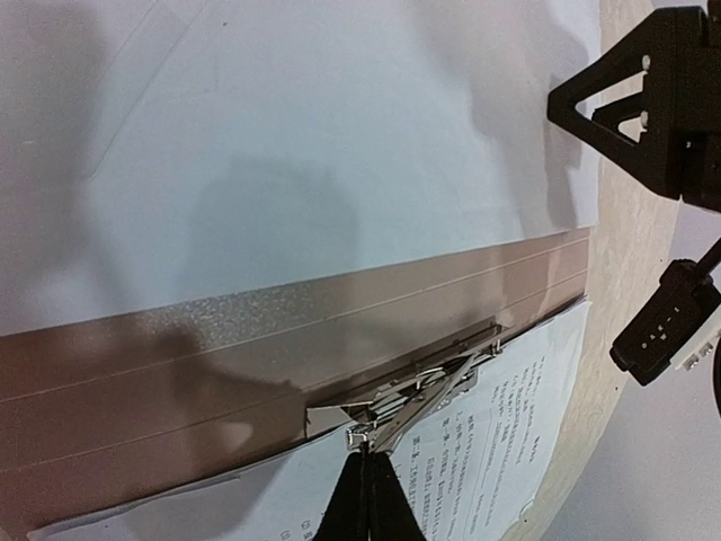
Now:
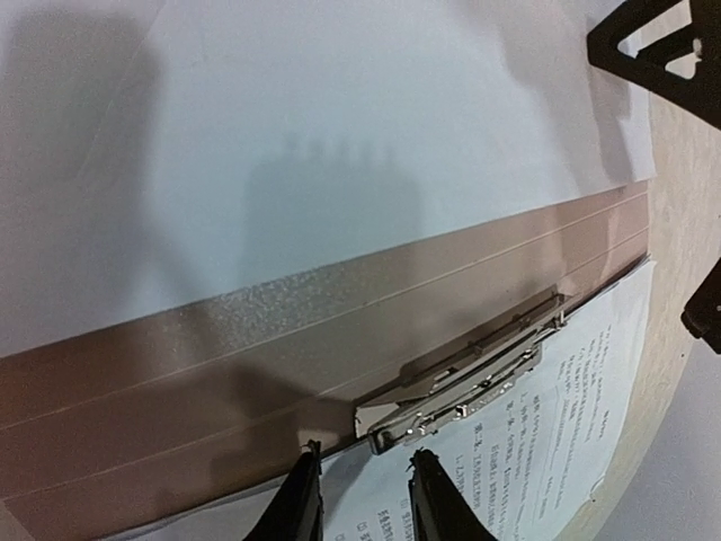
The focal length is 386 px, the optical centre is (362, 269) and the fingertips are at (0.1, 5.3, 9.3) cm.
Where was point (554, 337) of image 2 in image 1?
[490, 363]
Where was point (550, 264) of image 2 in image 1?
[491, 297]
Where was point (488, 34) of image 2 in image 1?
[460, 88]
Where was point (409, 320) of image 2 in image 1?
[359, 337]
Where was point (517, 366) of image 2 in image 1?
[454, 386]
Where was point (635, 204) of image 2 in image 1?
[577, 248]
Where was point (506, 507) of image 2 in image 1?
[438, 519]
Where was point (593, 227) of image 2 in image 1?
[534, 266]
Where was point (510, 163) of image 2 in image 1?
[464, 206]
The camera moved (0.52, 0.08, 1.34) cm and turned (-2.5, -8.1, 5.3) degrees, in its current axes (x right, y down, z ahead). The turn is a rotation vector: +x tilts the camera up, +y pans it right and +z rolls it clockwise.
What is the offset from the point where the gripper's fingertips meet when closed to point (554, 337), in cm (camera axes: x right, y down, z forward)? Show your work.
Match in image 1: (490, 363)
Lens distortion: too large to triangulate
Depth ~ 14.6 cm
Right of the camera ~ 8.1 cm
Down from the camera ~ 2.9 cm
From the fingertips = (right, down, depth) - fingertips = (8.1, 2.9, 14.6) - (0.1, 5.3, 9.3) = (8.0, -2.4, 5.3) cm
Between the fingers? no
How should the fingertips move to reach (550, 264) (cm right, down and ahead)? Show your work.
Match in image 1: (491, 297)
Lens distortion: too large to triangulate
Depth ~ 13.5 cm
Right of the camera ~ 7.2 cm
Down from the camera ~ -0.2 cm
From the fingertips = (right, down, depth) - fingertips = (7.2, -0.2, 13.5) - (0.1, 5.3, 9.3) = (7.1, -5.5, 4.2) cm
Between the fingers? no
